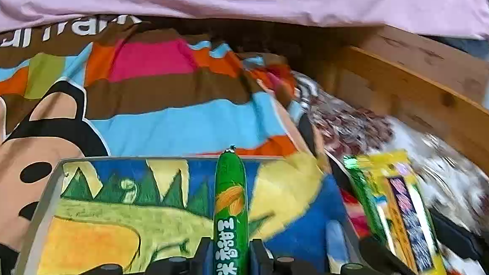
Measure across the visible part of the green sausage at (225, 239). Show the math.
True size ≈ 1.5 cm
Edge pixels: (213, 240), (249, 239)
Size in pixels = √((249 - 213)² + (240 - 239)²) = 36 px
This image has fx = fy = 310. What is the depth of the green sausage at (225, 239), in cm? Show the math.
Depth = focal length · true size / size in pixels = 310 · 1.5 / 36 = 12.9 cm
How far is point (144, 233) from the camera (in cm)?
34.1
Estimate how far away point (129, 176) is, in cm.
39.1
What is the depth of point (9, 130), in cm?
35.6
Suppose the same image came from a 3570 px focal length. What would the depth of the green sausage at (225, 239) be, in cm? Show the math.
Depth = focal length · true size / size in pixels = 3570 · 1.5 / 36 = 148.8 cm
